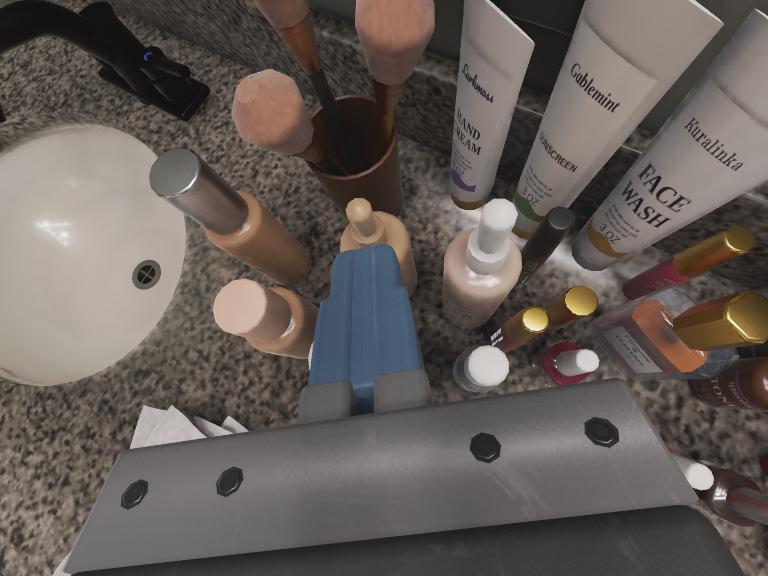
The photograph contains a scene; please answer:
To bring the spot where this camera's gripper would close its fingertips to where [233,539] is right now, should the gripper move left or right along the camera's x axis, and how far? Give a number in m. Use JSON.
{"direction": "left", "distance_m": 0.020}

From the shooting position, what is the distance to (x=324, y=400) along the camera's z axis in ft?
0.253

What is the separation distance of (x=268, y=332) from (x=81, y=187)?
53.5 cm

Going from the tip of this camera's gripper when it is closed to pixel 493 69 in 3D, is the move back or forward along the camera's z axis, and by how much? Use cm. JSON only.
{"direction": "forward", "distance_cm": 6.8}

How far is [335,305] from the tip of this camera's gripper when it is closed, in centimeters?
3.3

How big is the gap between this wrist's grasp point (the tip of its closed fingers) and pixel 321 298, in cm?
22.2

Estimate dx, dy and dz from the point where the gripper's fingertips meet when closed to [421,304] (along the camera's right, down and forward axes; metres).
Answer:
(0.037, 0.014, 0.200)

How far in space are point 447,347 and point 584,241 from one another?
0.138 metres

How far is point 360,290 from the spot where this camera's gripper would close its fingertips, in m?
0.028

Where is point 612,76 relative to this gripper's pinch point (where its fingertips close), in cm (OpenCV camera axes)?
(10.6, -9.6, 3.6)

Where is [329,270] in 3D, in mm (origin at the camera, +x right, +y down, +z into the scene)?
(-52, -17, 352)

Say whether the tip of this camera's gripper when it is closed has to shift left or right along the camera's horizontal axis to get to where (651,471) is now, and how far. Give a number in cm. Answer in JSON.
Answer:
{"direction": "right", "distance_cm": 4.1}

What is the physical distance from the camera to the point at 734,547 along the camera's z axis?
0.842 ft

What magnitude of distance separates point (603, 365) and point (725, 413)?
0.088m

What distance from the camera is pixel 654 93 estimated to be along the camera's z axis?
160 mm

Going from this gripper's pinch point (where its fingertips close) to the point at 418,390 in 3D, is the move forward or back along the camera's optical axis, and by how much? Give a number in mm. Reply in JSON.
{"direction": "back", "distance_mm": 57}

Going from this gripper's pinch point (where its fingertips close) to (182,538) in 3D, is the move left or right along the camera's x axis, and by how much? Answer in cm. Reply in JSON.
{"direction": "left", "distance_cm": 2.8}

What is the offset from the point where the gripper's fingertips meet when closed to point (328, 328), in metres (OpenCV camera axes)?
(-0.011, 0.010, -0.037)

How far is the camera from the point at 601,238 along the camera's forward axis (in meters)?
0.269

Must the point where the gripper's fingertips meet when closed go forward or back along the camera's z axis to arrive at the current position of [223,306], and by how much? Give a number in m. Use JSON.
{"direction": "forward", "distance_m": 0.090}
